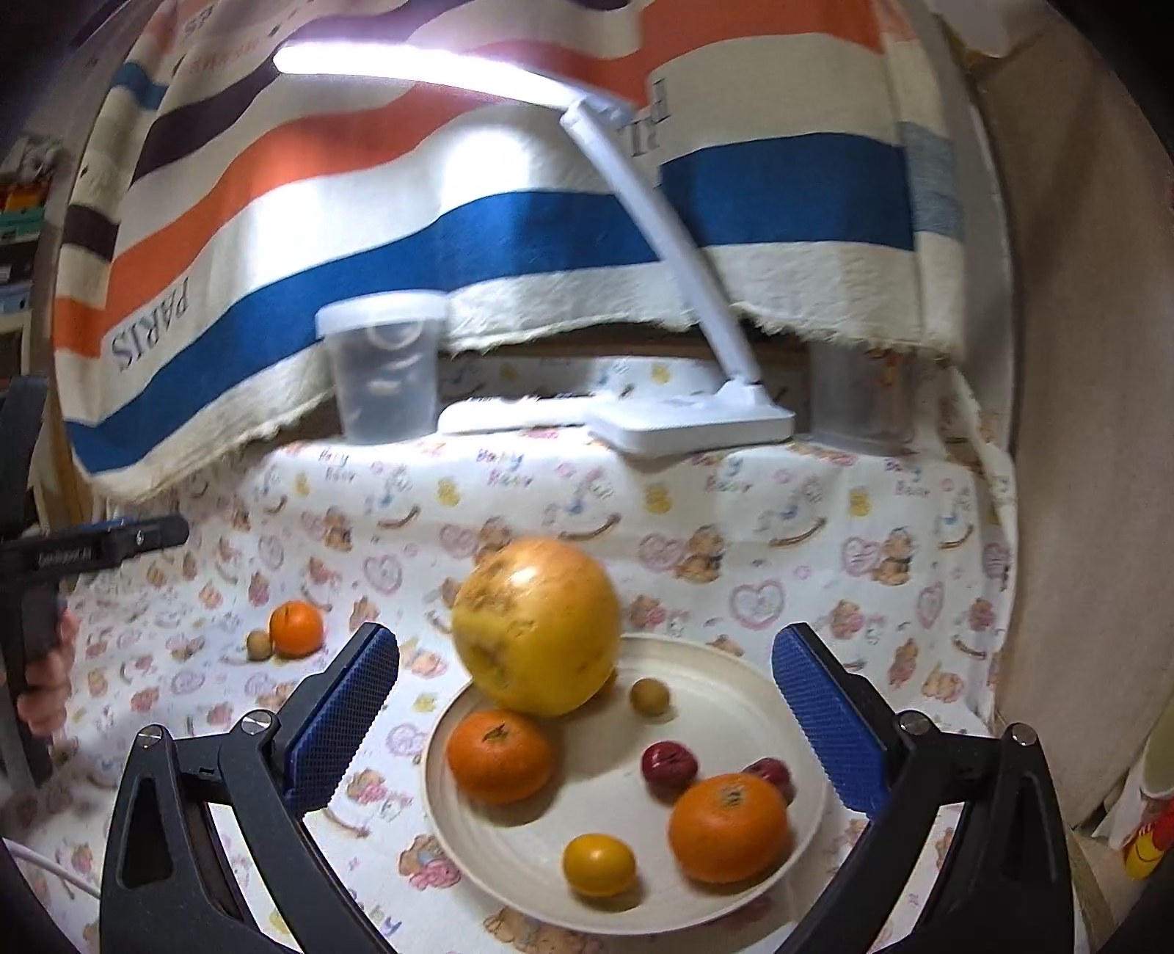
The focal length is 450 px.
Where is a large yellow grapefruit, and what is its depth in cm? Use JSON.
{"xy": [536, 614], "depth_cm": 19.0}
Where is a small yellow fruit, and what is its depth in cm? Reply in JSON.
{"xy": [596, 862], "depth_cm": 12.8}
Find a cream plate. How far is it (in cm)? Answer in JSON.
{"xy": [727, 713], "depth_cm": 22.9}
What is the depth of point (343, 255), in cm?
30.1
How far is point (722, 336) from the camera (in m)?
0.28
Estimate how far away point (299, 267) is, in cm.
26.8
